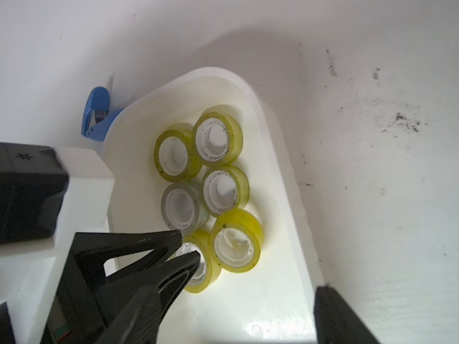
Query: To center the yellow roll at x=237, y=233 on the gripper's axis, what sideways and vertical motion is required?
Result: right 0.2 cm and down 7.9 cm
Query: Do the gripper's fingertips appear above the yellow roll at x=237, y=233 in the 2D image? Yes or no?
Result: no
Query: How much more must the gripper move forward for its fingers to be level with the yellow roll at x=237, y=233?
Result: about 11.4 cm
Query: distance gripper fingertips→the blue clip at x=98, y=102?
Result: about 30.1 cm
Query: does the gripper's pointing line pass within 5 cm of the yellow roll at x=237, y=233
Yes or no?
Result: no
